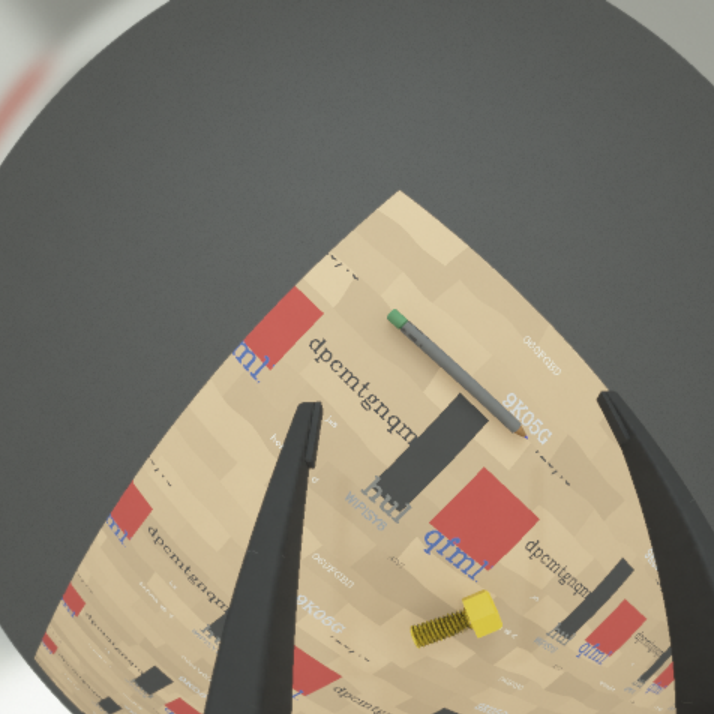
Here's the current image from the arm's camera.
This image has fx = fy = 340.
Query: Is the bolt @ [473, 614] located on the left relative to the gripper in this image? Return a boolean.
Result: False
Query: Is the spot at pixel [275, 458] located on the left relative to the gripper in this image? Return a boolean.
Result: True
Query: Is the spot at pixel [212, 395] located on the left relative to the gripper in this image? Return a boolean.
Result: True
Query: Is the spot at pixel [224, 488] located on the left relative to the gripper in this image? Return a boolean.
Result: True
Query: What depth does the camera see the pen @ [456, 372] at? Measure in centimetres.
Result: About 16.5 centimeters
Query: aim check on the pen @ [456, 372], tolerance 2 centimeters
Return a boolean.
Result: False
